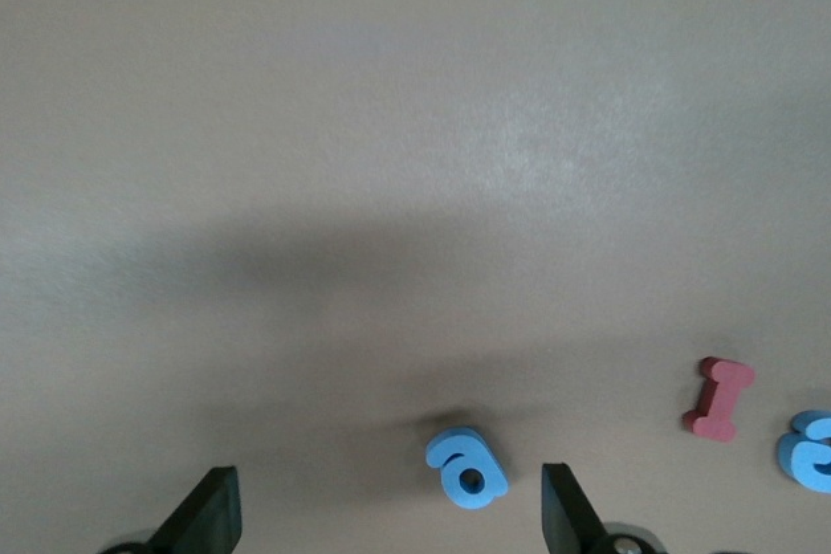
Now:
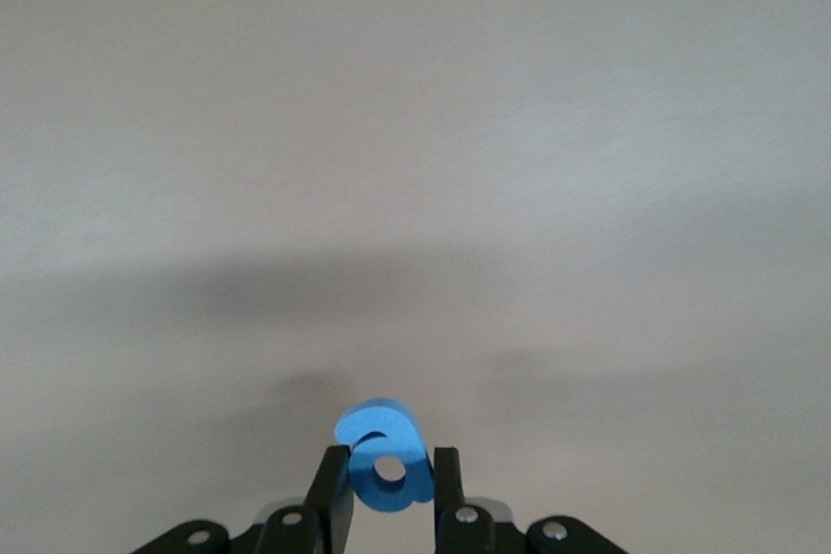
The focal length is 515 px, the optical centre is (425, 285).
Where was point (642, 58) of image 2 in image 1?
[362, 220]
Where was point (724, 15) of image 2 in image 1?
[445, 164]
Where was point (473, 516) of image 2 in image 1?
on the gripper
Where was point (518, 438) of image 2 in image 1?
out of view
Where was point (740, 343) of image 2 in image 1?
[514, 502]
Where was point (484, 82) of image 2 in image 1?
[197, 263]
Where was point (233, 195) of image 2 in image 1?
out of view
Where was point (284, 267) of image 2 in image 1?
[21, 470]
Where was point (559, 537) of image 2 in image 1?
on the gripper
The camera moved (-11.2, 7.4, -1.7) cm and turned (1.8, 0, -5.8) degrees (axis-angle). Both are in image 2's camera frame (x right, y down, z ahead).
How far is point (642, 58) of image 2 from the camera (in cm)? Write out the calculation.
In image 1: (362, 220)
Lens distortion: small
Corrected for the turn = (362, 220) rotated by (-1.8, 0, 5.8) degrees = (368, 230)
Shift in x = 368 − 642 = -274 px
Pixels from centre = 368 − 425 = -57 px
Depth = (focal length × move right − pixels from centre × move ahead) / shift = (515 × (-11.2) − (-57) × (-1.7)) / (-274) = (-5768 − 96.9) / (-274) = -5864.9 / (-274) = 21.4 cm
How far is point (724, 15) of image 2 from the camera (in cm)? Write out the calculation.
In image 1: (445, 164)
Lens distortion: small
Corrected for the turn = (445, 164) rotated by (-1.8, 0, 5.8) degrees = (456, 184)
Shift in x = 456 − 724 = -268 px
Pixels from centre = 456 − 425 = 31 px
Depth = (focal length × move right − pixels from centre × move ahead) / shift = (515 × (-11.2) − 31 × (-1.7)) / (-268) = (-5768 − (-52.7)) / (-268) = -5715.3 / (-268) = 21.3 cm
